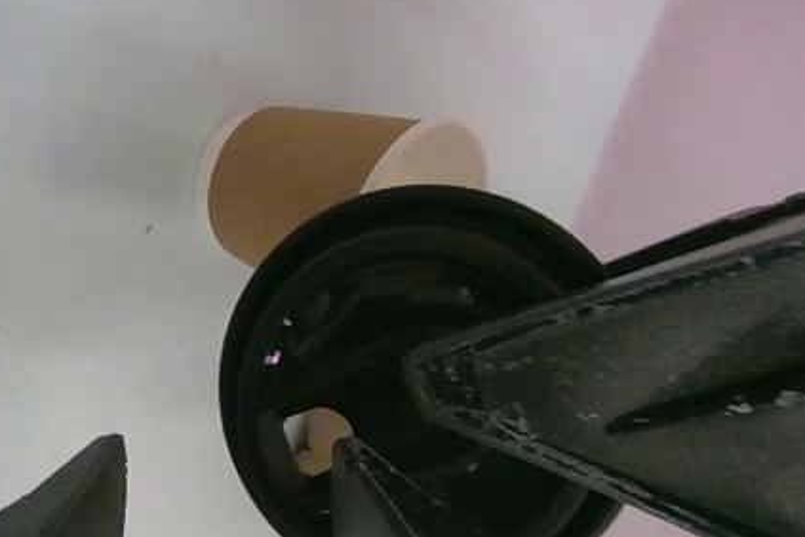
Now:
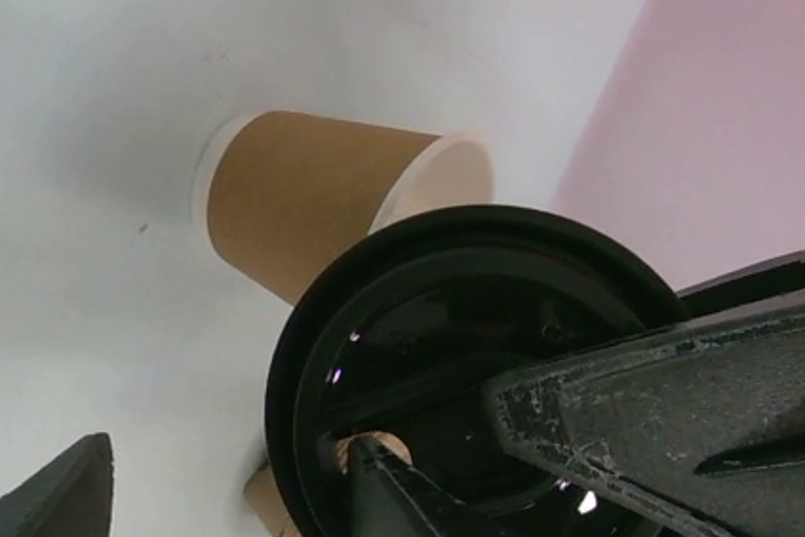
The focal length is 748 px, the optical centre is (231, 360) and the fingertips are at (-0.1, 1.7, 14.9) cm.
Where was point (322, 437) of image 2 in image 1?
[265, 416]
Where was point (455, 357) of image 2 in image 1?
[385, 332]
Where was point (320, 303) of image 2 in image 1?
[262, 289]
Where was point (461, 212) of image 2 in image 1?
[392, 193]
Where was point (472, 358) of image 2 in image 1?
[399, 333]
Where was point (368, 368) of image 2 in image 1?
[306, 349]
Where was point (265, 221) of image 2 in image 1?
[259, 214]
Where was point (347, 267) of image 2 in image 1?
[284, 253]
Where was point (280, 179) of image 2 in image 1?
[271, 173]
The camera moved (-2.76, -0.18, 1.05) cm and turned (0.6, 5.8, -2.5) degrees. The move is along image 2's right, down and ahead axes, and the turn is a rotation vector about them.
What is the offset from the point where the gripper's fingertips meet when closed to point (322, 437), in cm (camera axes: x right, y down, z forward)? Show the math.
Match in image 1: (265, 416)
Lens distortion: small
With the camera's turn undone = (265, 416) rotated by (-0.6, -5.8, 2.5) degrees = (187, 424)
Disparity in x = 187 − 322 = -135 px
Pixels from centre = 187 − 231 = -44 px
Depth = (focal length × move right − pixels from centre × move ahead) ÷ disparity = (748 × (-2.76) − (-44) × 1.05) ÷ (-135) = (-2064.48 − (-46.2)) ÷ (-135) = -2018.28 ÷ (-135) = 15.0 cm
Right of the camera = (x − centre x) × depth ÷ focal length = (322 − 231) × 15.0 ÷ 748 = 1.8 cm
Down from the camera = (y − centre y) × depth ÷ focal length = (437 − 360) × 15.0 ÷ 748 = 1.5 cm
Offset = (right, down, depth) − fingertips = (1.8, 1.5, 15.0) − (-0.1, 1.7, 14.9) = (1.9, -0.2, 0.1) cm
Is that point where the fingertips would close? yes
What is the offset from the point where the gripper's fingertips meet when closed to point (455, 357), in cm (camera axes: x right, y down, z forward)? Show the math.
Match in image 1: (385, 332)
Lens distortion: small
With the camera's turn undone = (385, 332) rotated by (-0.6, -5.8, 2.5) degrees = (308, 345)
Disparity in x = 308 − 455 = -147 px
Pixels from centre = 308 − 231 = 77 px
Depth = (focal length × move right − pixels from centre × move ahead) ÷ disparity = (748 × (-2.76) − 77 × 1.05) ÷ (-147) = (-2064.48 − 80.85) ÷ (-147) = -2145.33 ÷ (-147) = 14.6 cm
Right of the camera = (x − centre x) × depth ÷ focal length = (455 − 231) × 14.6 ÷ 748 = 4.4 cm
Down from the camera = (y − centre y) × depth ÷ focal length = (357 − 360) × 14.6 ÷ 748 = -0.1 cm
Offset = (right, down, depth) − fingertips = (4.4, -0.1, 14.6) − (-0.1, 1.7, 14.9) = (4.5, -1.8, -0.3) cm
Is that point where the fingertips would close? maybe
